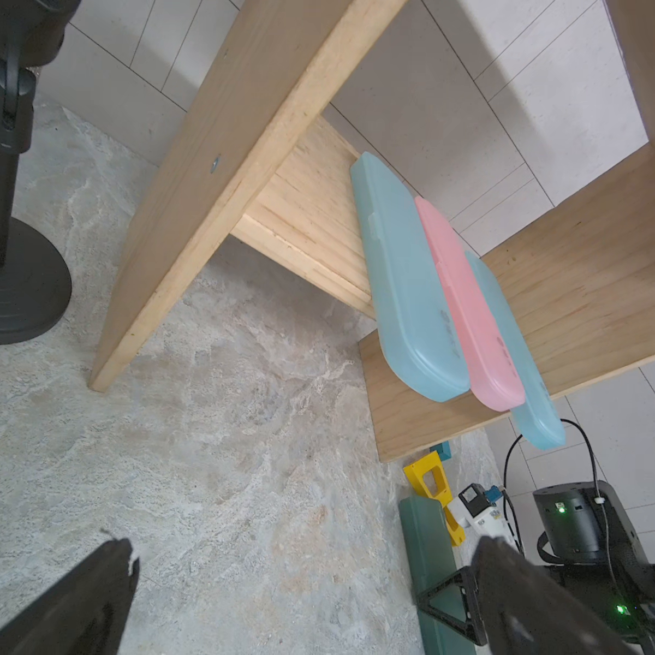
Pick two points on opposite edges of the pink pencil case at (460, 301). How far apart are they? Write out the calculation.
True size ≈ 20.4 cm
Opposite edges: (416, 197), (506, 410)
Apparent size = √((506 − 416)² + (410 − 197)²) = 231 px
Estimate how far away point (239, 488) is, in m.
0.35
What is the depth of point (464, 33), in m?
0.41
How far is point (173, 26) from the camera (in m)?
0.39
